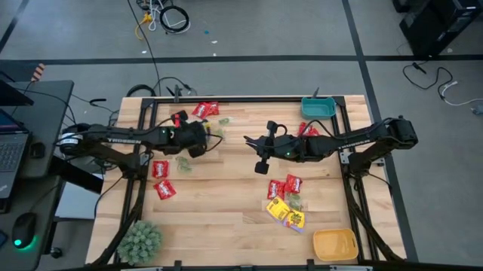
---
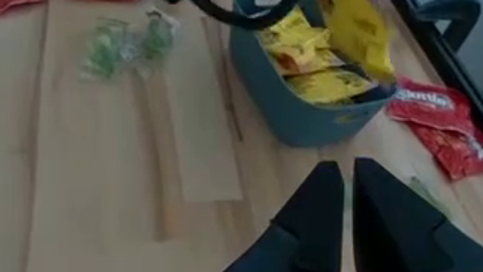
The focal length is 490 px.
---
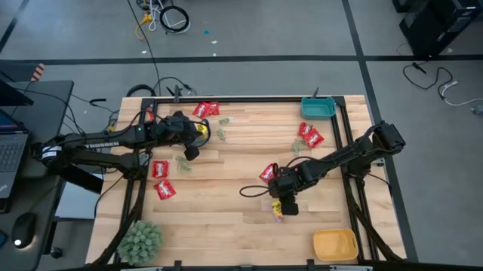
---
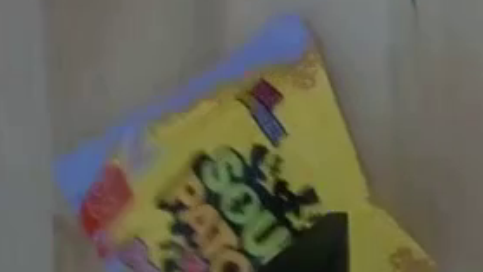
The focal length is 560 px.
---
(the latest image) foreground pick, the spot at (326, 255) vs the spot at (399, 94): spot at (326, 255)
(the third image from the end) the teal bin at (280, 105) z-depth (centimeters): 37
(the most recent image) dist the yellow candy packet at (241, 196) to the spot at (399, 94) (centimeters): 5
